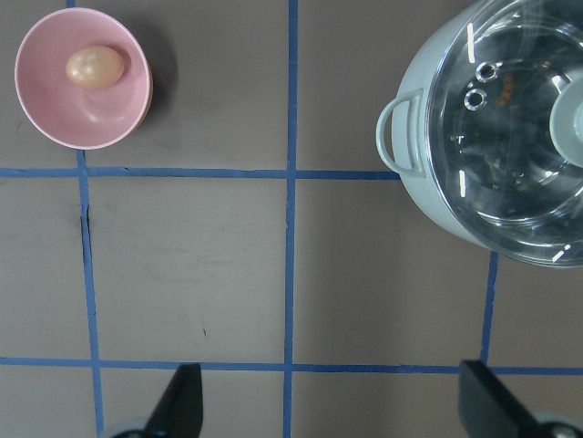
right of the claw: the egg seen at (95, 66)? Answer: Nope
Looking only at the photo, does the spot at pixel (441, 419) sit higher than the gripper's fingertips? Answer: Nope
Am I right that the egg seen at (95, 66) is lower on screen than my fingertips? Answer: Nope
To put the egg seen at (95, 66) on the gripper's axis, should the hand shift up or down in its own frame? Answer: Up
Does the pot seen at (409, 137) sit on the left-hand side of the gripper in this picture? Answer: Nope
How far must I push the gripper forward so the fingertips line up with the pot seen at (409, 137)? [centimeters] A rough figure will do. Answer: 21cm
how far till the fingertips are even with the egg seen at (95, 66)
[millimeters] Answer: 297mm
